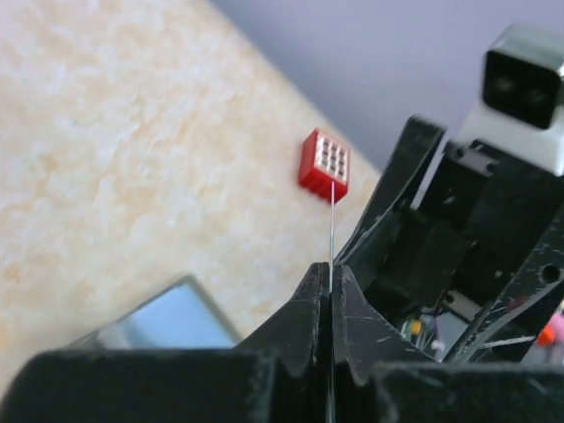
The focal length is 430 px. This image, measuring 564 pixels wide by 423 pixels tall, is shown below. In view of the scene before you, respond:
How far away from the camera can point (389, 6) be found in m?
0.649

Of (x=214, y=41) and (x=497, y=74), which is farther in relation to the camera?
(x=214, y=41)

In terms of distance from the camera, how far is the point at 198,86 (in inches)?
23.06

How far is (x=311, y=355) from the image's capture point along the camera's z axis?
7.4 cm

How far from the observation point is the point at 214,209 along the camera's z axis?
0.480 m

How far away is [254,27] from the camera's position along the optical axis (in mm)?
753

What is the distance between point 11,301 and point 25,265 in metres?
0.030

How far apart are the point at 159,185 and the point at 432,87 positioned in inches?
18.26

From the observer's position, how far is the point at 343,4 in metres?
0.679

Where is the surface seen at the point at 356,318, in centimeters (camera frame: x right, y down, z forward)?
(1.6, 2.3, 9.2)

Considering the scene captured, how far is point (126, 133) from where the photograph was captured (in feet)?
1.550

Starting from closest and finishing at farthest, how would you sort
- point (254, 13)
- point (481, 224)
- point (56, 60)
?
point (481, 224), point (56, 60), point (254, 13)

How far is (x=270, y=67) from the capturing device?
71.8 centimetres

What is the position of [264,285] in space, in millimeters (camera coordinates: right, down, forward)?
(-18, 79, 458)

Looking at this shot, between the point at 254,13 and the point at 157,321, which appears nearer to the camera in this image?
the point at 157,321

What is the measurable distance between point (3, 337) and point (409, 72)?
62.7 centimetres

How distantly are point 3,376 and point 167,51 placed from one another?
43.7 centimetres

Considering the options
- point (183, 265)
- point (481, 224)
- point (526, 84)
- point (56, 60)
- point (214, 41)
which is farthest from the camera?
point (214, 41)

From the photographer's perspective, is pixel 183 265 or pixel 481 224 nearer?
pixel 481 224

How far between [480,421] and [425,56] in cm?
71.5

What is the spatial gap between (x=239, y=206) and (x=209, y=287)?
115mm

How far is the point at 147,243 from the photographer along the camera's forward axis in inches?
16.21

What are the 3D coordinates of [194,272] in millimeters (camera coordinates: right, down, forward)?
(-82, 59, 421)
